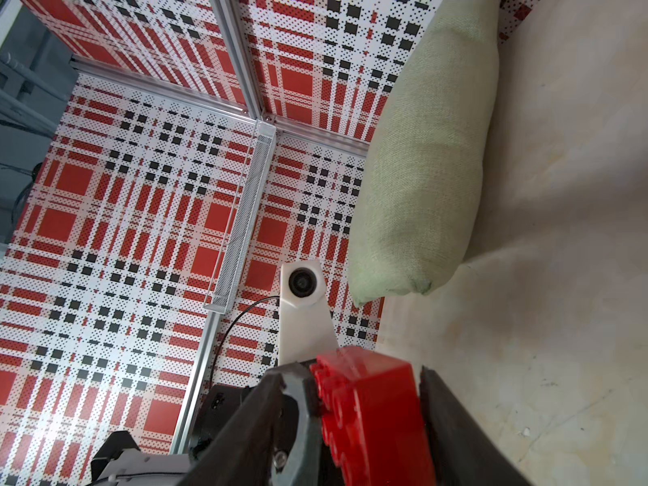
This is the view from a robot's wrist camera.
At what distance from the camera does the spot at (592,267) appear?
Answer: About 7.5 inches
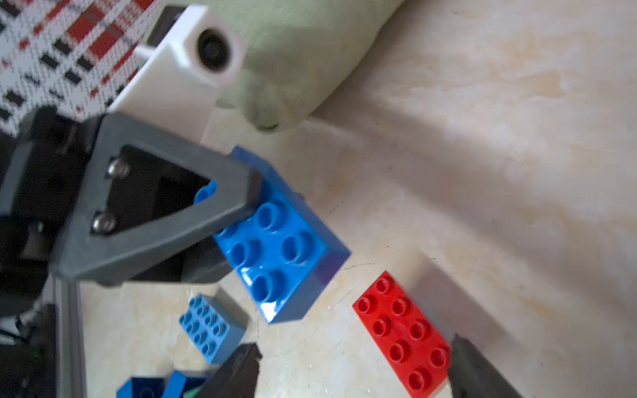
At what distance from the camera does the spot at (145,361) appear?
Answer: About 13.2 inches
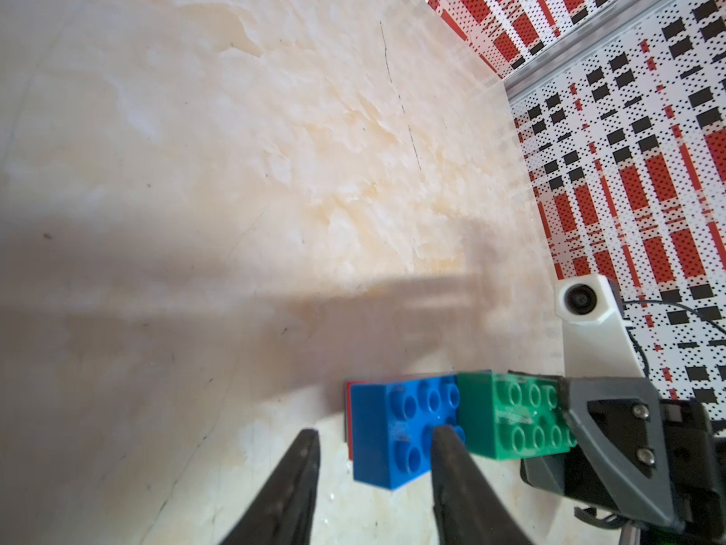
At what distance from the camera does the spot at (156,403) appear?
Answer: About 4.6 inches
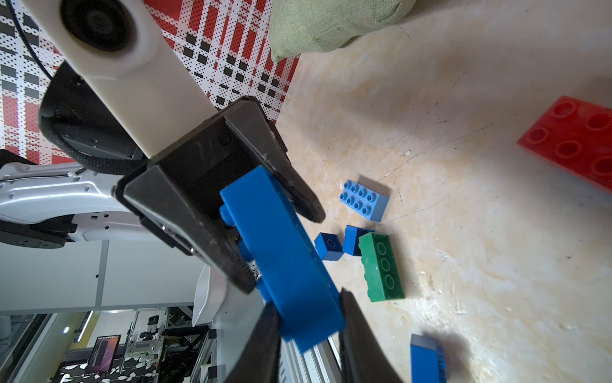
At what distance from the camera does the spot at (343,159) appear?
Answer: About 14.0 inches
